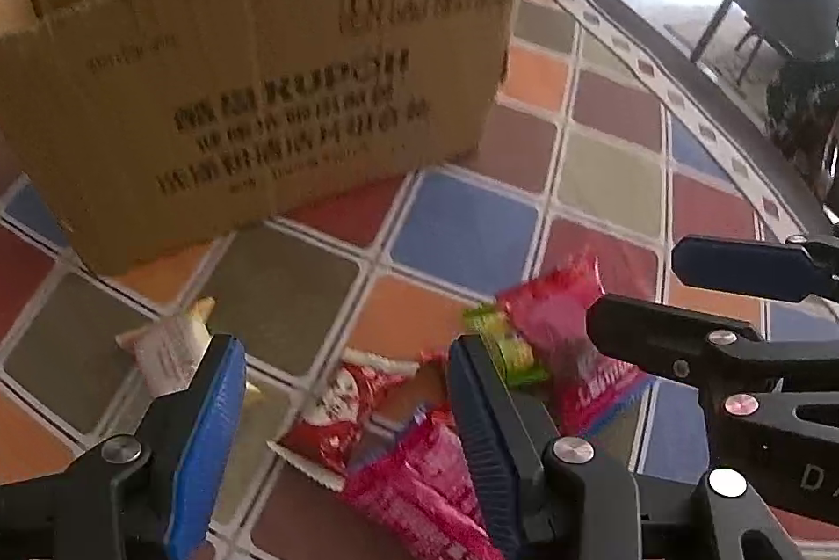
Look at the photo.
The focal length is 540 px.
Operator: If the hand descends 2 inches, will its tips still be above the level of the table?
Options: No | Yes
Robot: Yes
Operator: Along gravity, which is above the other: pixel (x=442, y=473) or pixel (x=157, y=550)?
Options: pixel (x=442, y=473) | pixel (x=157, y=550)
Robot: pixel (x=157, y=550)
